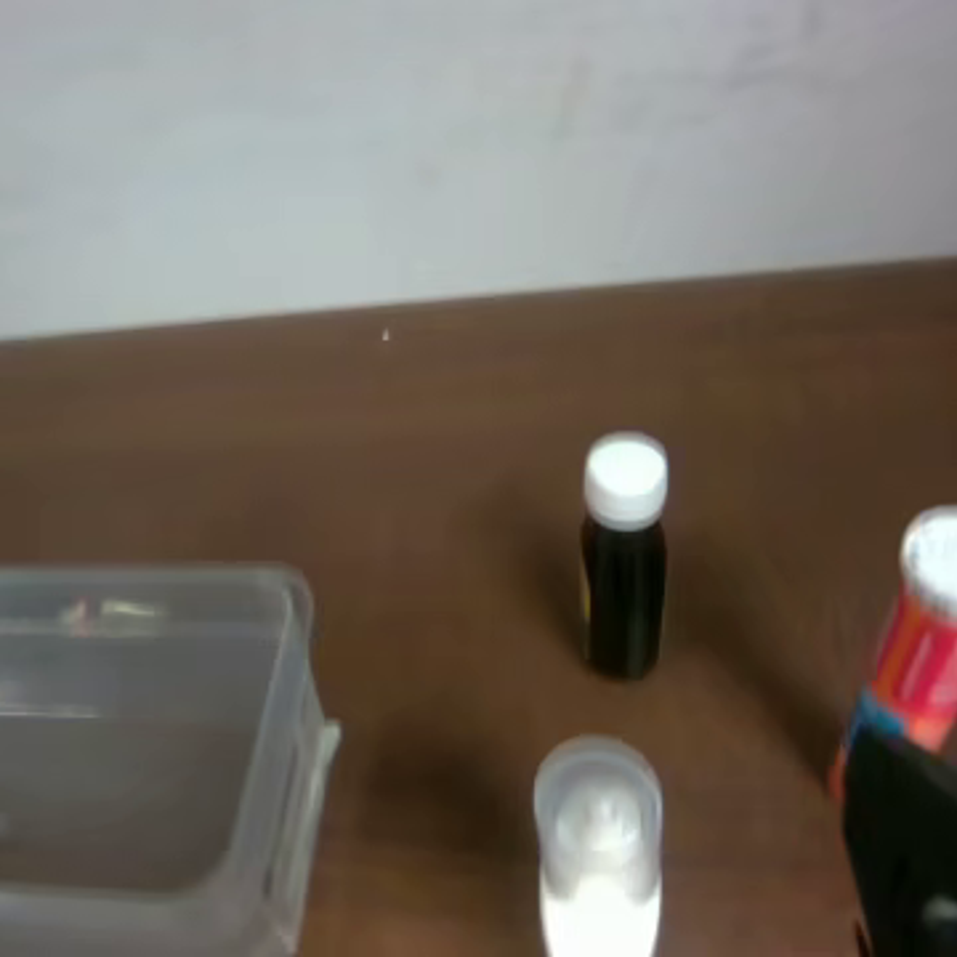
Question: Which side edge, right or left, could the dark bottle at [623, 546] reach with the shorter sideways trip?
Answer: right

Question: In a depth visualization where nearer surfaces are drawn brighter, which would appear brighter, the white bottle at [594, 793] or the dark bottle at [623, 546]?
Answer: the white bottle

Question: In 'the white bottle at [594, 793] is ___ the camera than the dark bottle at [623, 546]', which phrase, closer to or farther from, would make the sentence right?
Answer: closer to

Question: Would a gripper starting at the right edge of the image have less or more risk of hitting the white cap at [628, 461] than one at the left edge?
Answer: more

